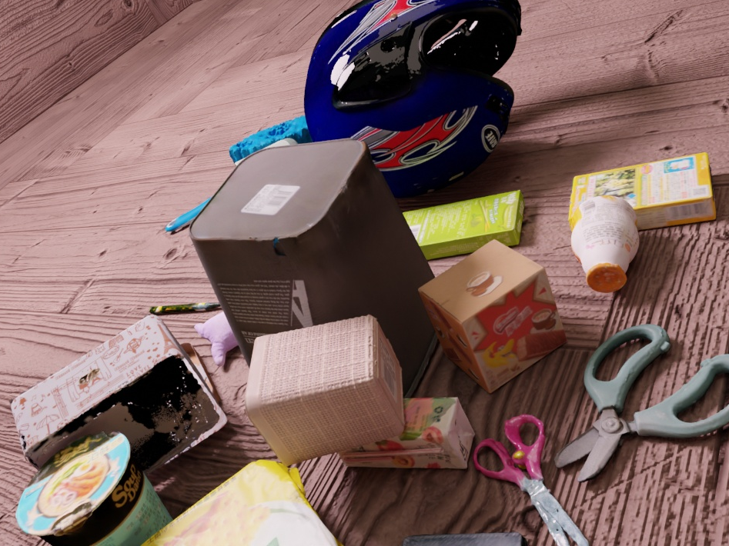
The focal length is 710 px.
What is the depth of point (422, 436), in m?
0.602
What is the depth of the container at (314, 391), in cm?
60.4
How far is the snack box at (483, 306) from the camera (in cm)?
66.5
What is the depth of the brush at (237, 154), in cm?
123.5
